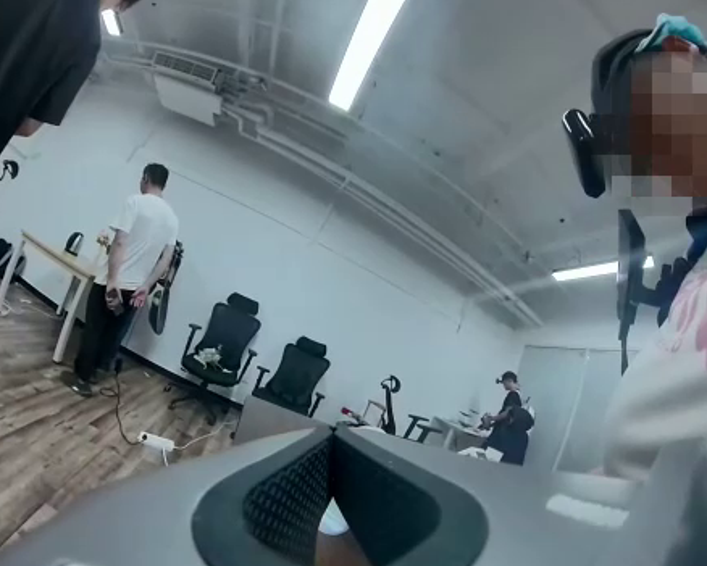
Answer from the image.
Any idea how far the spot at (359, 157) is from the spot at (234, 134)?
A) 1.7 m
B) 0.8 m
Answer: A) 1.7 m
How far does the camera sit from the spot at (523, 166)?
A) 4.1 m
B) 1.0 m
C) 2.6 m
D) 1.6 m
Answer: C) 2.6 m
What is the distance between the camera and the spot at (289, 350)?
A) 2.5 m
B) 1.7 m
Answer: A) 2.5 m
If you stretched a string from the spot at (168, 358) straight to the spot at (304, 189), how long would it be?
A) 3.8 m
B) 2.6 m
Answer: B) 2.6 m
The spot at (359, 157) — depth?
A) 3.1 m
B) 2.0 m
Answer: A) 3.1 m
